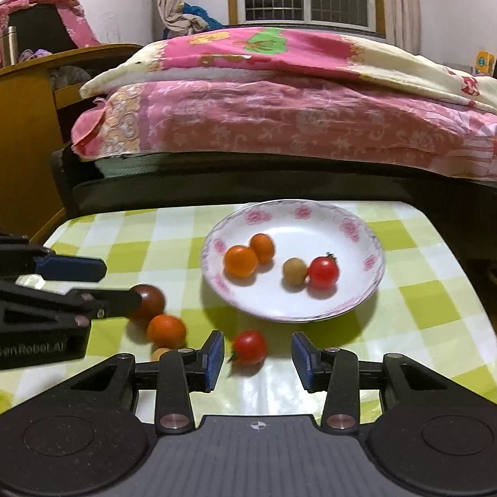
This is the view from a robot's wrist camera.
Hey, how wide's the red cherry tomato near (322,271)? I need it in centimeters. No need to be exact. -> around 3 centimetres
Determine whether the orange near (239,259) is narrower than 1.8 centimetres. -> no
Check which of the dark tomato near (152,299) and the white flowered plate near (306,229) is farther from the camera. -> the white flowered plate
Camera-to-red cherry tomato near (322,271) range? I need it in centimeters. No need to be exact. -> around 25 centimetres
